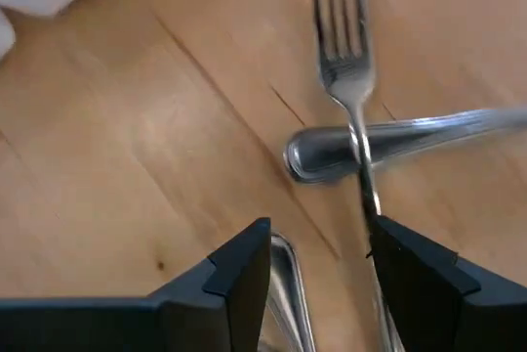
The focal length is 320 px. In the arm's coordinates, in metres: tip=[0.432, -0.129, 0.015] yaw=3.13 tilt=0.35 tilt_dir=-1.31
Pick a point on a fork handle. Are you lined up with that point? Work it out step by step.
Fork handle: pixel (365, 186)
Going straight down, the gripper lands at: (325, 221)
Gap right in the image ~ 0.016 m
Gap up in the image ~ 0.015 m
Image right, in the arm's axes = (cos(yaw), sin(yaw)) = (cos(3.13), sin(3.13)) = (-1.000, 0.012)
Image up, in the arm's axes = (-sin(yaw), cos(yaw)) = (-0.012, -1.000)
Move = gap right * image right + gap up * image up = 0.016 * (-1.000, 0.012) + 0.015 * (-0.012, -1.000) = (-0.016, -0.015) m
Goal = tip + move = (0.432, -0.129) + (-0.016, -0.015) = (0.416, -0.144) m
Length of the move = sqrt((-0.016)**2 + (-0.015)**2) = 0.022 m
Lined up (within 0.02 m)? 0.022 >= 0.02, so no
